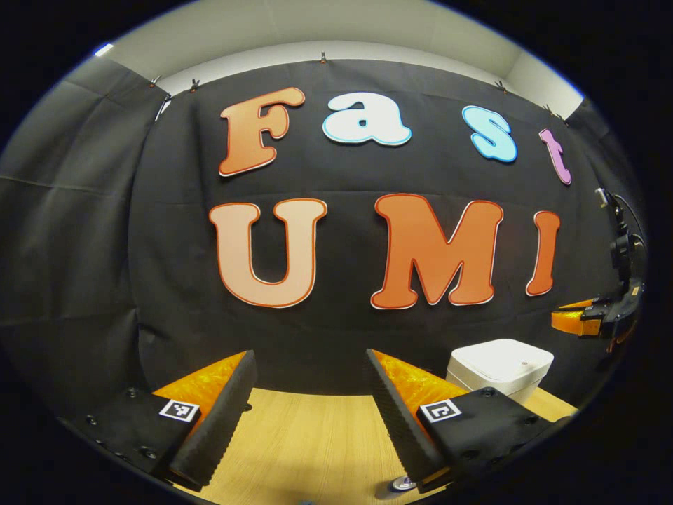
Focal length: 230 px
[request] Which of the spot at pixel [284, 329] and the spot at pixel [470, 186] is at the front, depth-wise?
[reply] the spot at pixel [470, 186]
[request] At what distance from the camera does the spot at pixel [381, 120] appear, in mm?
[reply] around 537 mm
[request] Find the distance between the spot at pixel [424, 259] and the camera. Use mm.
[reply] around 558 mm
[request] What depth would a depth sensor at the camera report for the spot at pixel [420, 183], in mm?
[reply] around 546 mm
